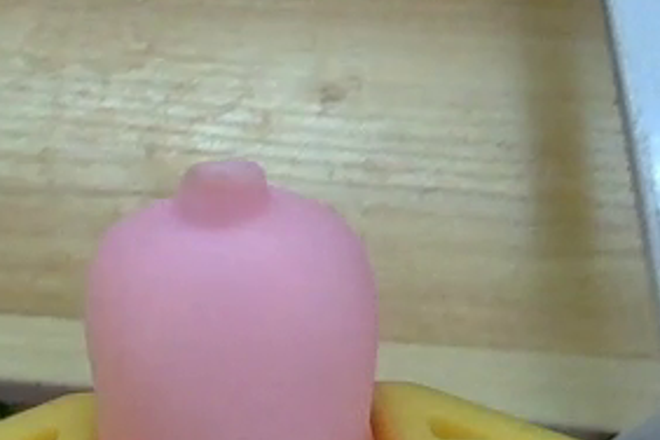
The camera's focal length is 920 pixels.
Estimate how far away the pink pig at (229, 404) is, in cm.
7.8
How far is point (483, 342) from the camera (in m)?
0.134
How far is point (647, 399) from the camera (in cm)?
12.8
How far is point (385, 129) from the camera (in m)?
0.154
